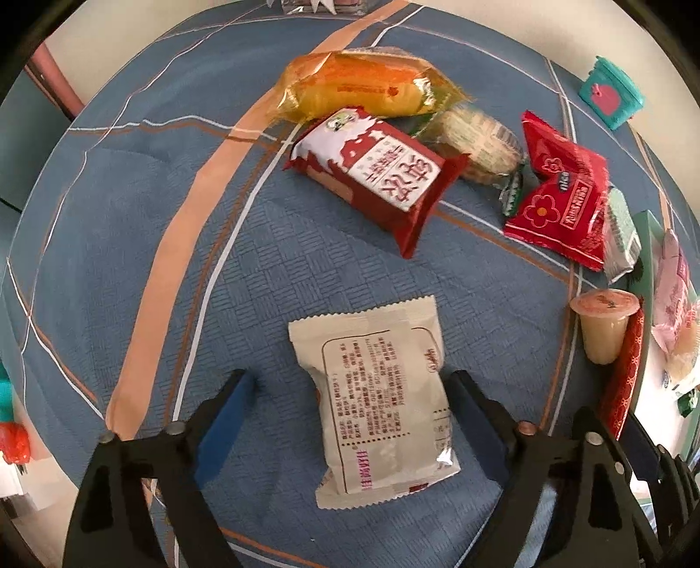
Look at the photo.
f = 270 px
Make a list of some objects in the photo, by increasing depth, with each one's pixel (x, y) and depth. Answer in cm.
1. beige snack packet: [385, 413], 9.1 cm
2. orange snack packet: [386, 82], 10.6 cm
3. red snack packet: [385, 174], 10.6 cm
4. silver green snack packet: [510, 197], 12.1 cm

